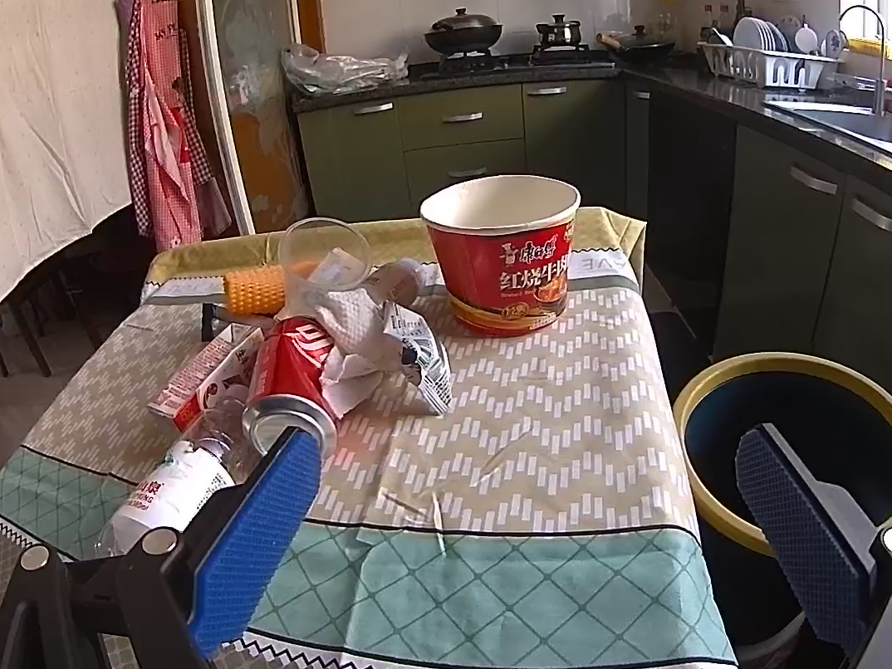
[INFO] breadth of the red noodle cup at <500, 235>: 11 cm
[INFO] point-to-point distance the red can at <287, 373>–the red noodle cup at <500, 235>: 18 cm
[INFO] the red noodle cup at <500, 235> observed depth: 38 cm
